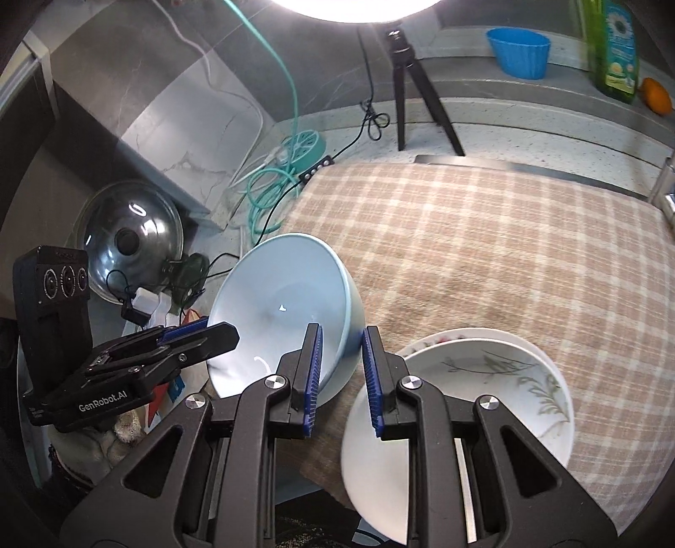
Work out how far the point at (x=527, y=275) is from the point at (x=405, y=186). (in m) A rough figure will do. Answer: I get 0.19 m.
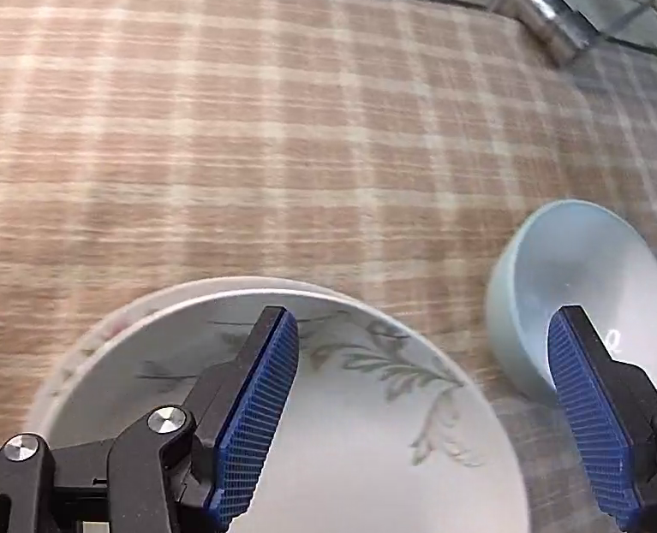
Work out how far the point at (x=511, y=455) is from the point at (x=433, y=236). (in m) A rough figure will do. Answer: I get 0.13 m.
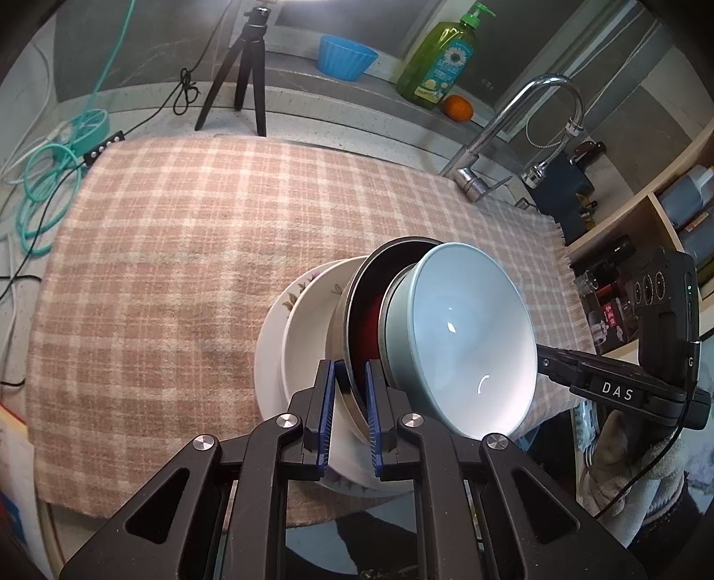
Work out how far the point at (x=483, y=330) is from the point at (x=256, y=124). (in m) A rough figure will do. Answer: I get 0.40 m.
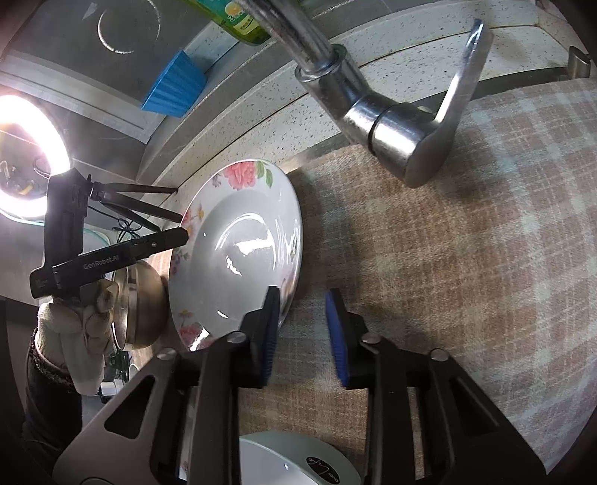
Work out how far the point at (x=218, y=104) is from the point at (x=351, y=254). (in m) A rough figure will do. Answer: I get 0.27 m.
